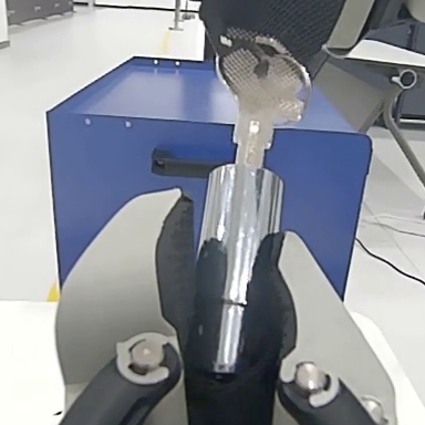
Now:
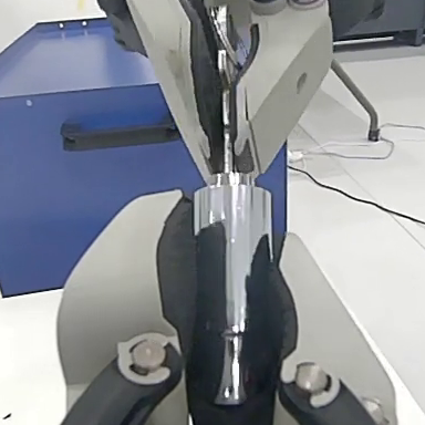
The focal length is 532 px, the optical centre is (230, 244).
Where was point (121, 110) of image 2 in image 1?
[205, 144]
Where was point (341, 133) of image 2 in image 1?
[397, 207]
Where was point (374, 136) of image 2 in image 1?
out of view
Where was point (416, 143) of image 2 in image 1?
out of view
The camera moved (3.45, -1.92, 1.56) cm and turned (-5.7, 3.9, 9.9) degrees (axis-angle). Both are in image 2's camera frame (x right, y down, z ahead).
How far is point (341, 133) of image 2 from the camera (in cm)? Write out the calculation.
In image 1: (397, 207)
Lens distortion: small
Without the rotation = (397, 207) rotated by (5.7, -3.9, -9.9) degrees = (347, 130)
Shift in x = 347 - 341 = 6 px, too small to triangulate
Depth ≈ 275.2 cm
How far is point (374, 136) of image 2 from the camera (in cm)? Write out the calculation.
In image 1: out of view, so can't triangulate
Depth ≈ 264.0 cm
